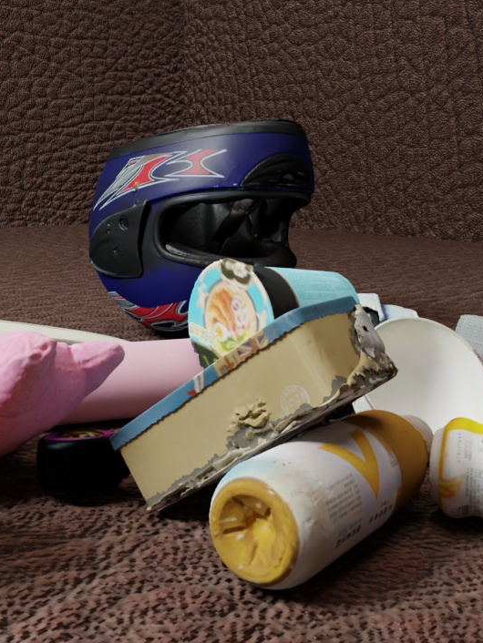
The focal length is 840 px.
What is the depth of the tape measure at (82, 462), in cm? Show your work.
Opposite edges: (35, 465), (126, 465)
Physical size: about 5.9 cm
Size in the image = 126 - 35 = 91 px
Distance from the camera = focal length * physical size / size in the image = 840 * 5.9 / 91 = 54.5 cm
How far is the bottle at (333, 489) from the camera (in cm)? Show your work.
Opposite edges: (221, 559), (421, 420)
Physical size: about 14.3 cm
Size in the image = sqrt((421 - 221)^2 + (559 - 420)^2) = 244 px
Distance from the camera = focal length * physical size / size in the image = 840 * 14.3 / 244 = 49.2 cm
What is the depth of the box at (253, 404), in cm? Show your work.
Opposite edges: (129, 469), (374, 325)
Physical size: about 17.3 cm
Size in the image = sqrt((374 - 129)^2 + (469 - 325)^2) = 284 px
Distance from the camera = focal length * physical size / size in the image = 840 * 17.3 / 284 = 51.2 cm
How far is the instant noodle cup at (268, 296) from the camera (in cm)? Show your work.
Opposite edges: (191, 343), (346, 278)
Physical size: about 14.0 cm
Size in the image = sqrt((346 - 191)^2 + (343 - 278)^2) = 168 px
Distance from the camera = focal length * physical size / size in the image = 840 * 14.0 / 168 = 70.0 cm
